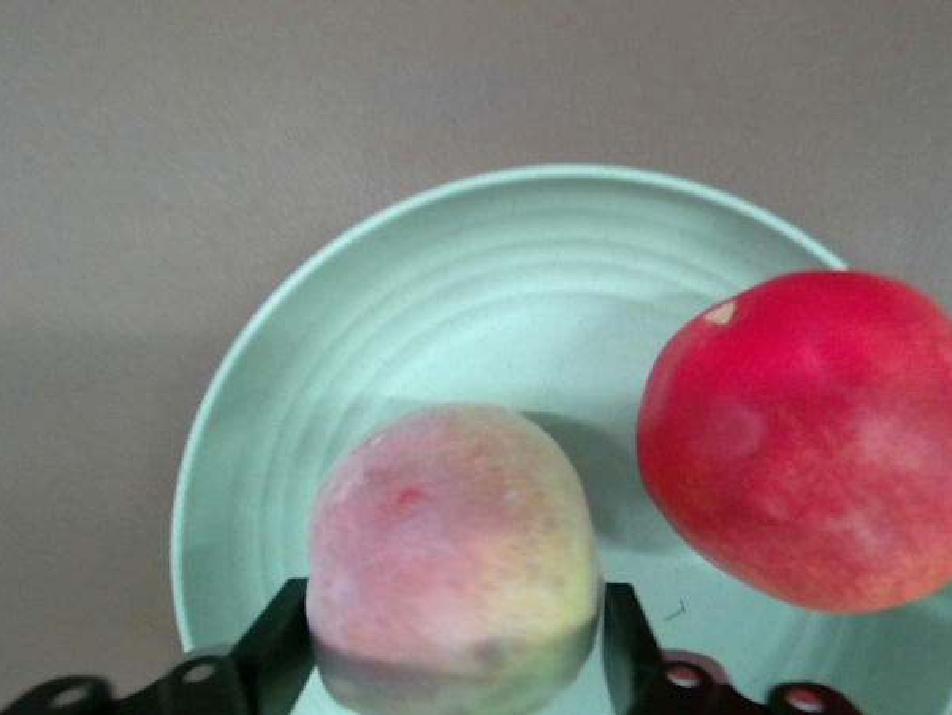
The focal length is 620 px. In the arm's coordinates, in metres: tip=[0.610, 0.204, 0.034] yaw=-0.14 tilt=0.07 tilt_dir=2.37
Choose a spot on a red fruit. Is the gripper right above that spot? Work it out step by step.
Red fruit: pixel (826, 444)
Going straight down, the gripper lands at: (464, 606)
Gap right in the picture ≈ 0.074 m
Gap up in the picture ≈ 0.051 m
Picture right, in the arm's axes = (cos(yaw), sin(yaw)) = (cos(-0.14), sin(-0.14)) = (0.990, -0.140)
Picture up, in the arm's axes = (-sin(yaw), cos(yaw)) = (0.140, 0.990)
Move = gap right · picture right + gap up · picture up = 0.074 · (0.990, -0.140) + 0.051 · (0.140, 0.990) = (0.080, 0.040) m
New position = tip + move = (0.610, 0.204) + (0.080, 0.040) = (0.690, 0.244) m
Distance to move = √(0.080² + 0.040²) = 0.089 m
Lined up (within 0.02 m)? 0.089 ≥ 0.02, so no
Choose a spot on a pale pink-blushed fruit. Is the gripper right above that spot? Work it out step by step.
Pale pink-blushed fruit: pixel (453, 571)
Going straight down, the gripper lands at: (464, 606)
Gap right in the picture ≈ 0.004 m
Gap up in the picture ≈ 0.027 m
Picture right, in the arm's axes = (cos(yaw), sin(yaw)) = (cos(-0.14), sin(-0.14)) = (0.990, -0.140)
Picture up, in the arm's axes = (-sin(yaw), cos(yaw)) = (0.140, 0.990)
Move = gap right · picture right + gap up · picture up = 0.004 · (0.990, -0.140) + 0.027 · (0.140, 0.990) = (0.008, 0.026) m
New position = tip + move = (0.610, 0.204) + (0.008, 0.026) = (0.618, 0.230) m
Distance to move = √(0.008² + 0.026²) = 0.027 m
Lined up (within 0.02 m)? 0.027 ≥ 0.02, so no
